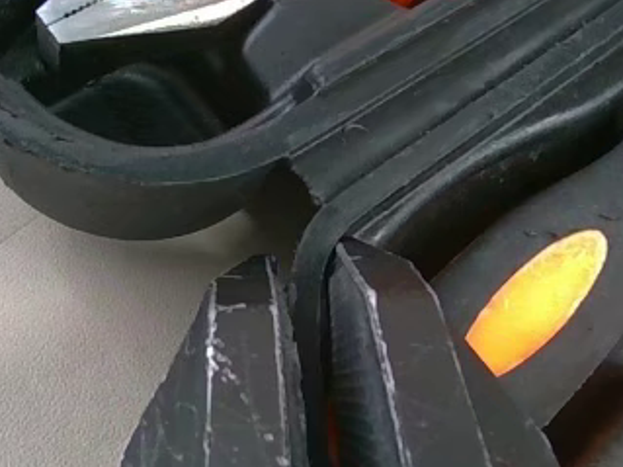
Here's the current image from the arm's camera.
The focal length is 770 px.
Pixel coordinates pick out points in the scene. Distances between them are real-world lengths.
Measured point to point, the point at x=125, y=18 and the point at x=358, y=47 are 0.031m apart.
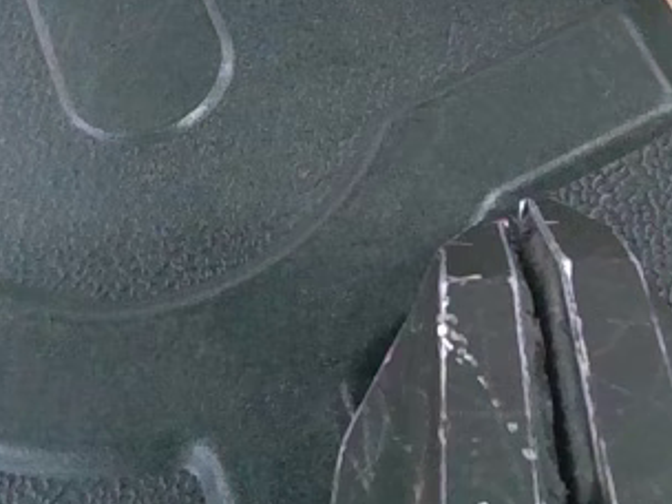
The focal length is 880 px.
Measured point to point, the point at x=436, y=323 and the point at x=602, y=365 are 0.015m apart.
